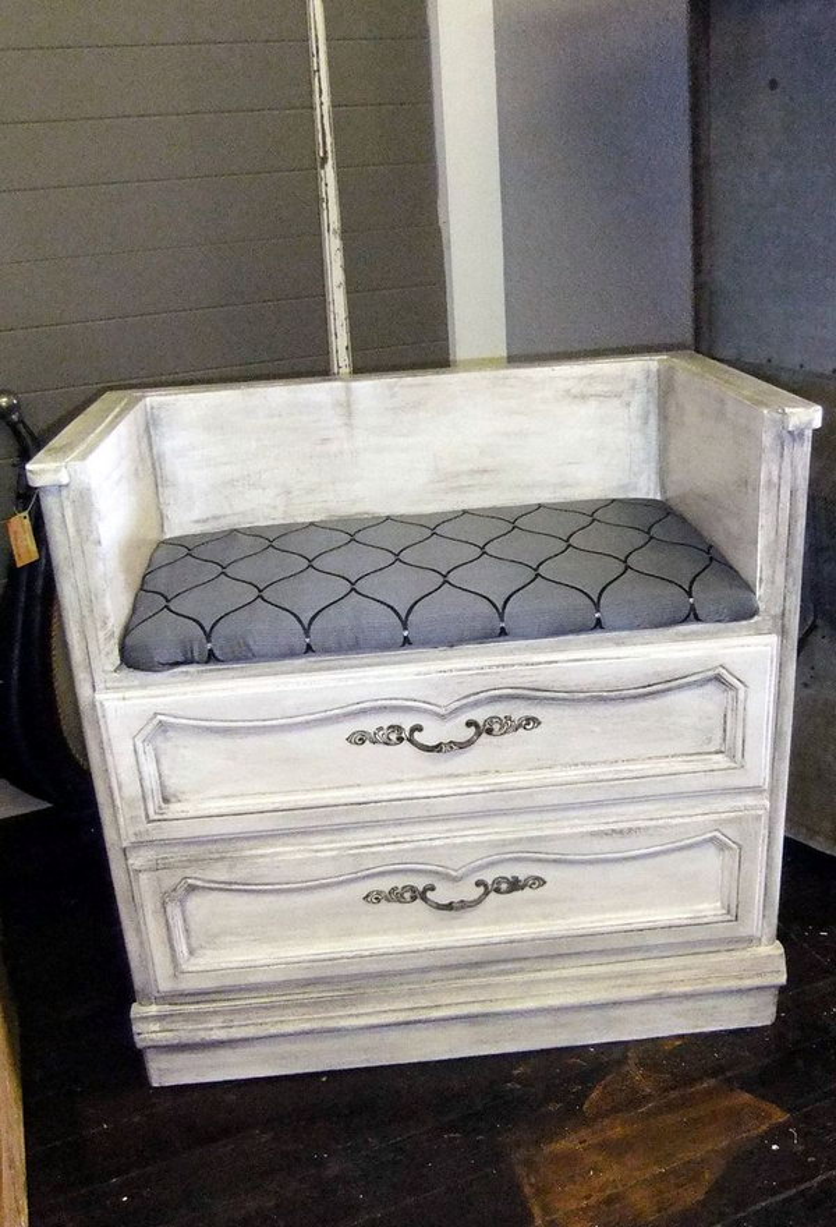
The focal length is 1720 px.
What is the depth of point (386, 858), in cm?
204.8
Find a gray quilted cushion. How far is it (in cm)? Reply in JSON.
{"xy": [429, 583], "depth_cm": 200.8}
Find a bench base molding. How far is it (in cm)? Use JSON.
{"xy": [456, 1017], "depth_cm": 211.9}
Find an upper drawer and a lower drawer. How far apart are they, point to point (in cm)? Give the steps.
Upper drawer: pixel (440, 736), depth ≈ 200.2 cm
Lower drawer: pixel (443, 901), depth ≈ 208.3 cm
Gap across the image ≈ 20.4 cm
Depth gap = 208.3 - 200.2 = 8.1 cm
Total distance = √(gap across the image² + depth gap²) = √(20.4² + 8.1²) = 21.9 cm
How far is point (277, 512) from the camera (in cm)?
231.2
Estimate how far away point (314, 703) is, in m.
1.97
